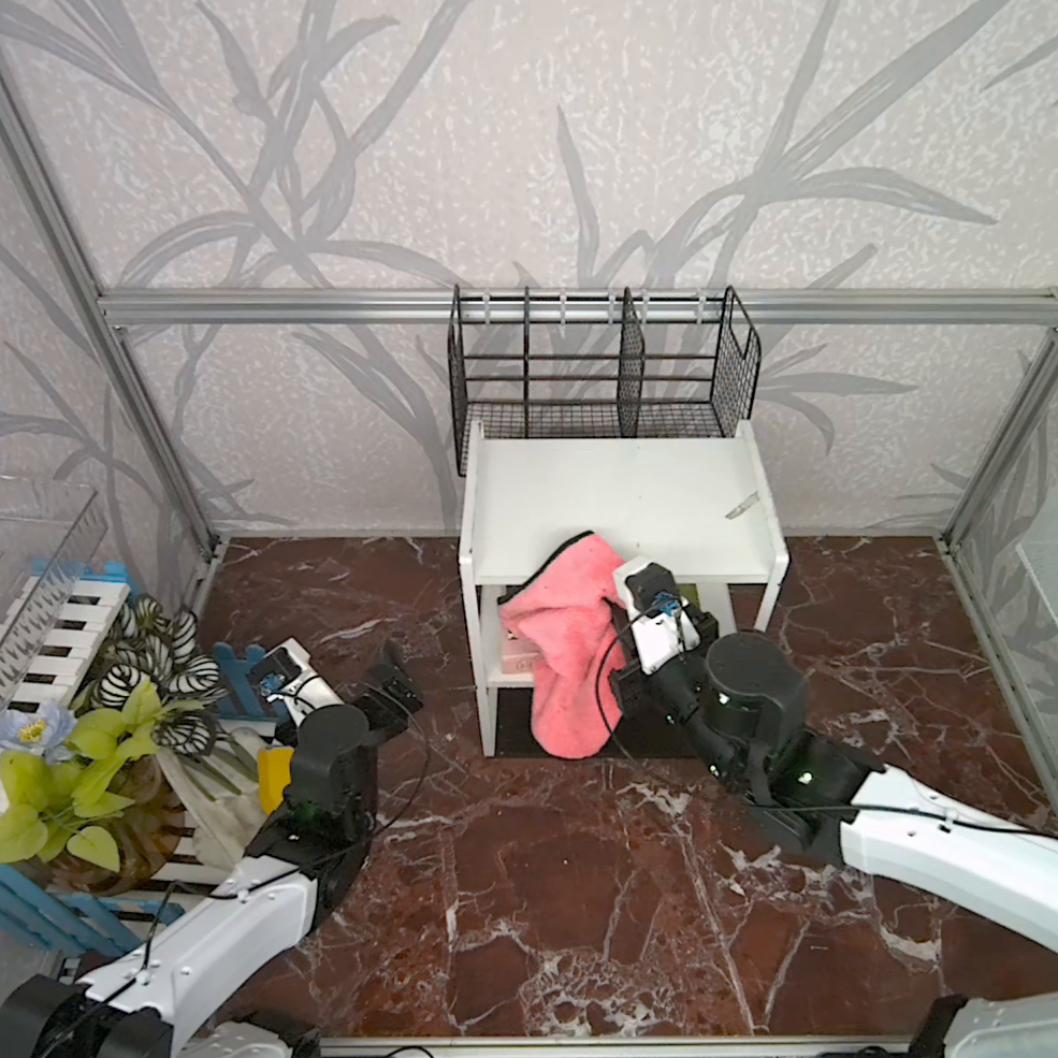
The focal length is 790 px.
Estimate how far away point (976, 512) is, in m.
1.21
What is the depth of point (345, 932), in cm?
85.6
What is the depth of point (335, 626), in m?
1.13
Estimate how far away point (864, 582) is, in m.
1.18
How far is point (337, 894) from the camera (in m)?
0.64
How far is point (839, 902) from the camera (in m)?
0.88
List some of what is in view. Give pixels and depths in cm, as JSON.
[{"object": "black wire organizer basket", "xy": [653, 358], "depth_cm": 104.1}]
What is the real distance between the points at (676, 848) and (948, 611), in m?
0.57
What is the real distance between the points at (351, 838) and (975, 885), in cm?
46.4
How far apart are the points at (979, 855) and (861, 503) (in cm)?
85.0
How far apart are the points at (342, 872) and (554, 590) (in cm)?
29.4
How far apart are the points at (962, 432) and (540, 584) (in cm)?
77.9
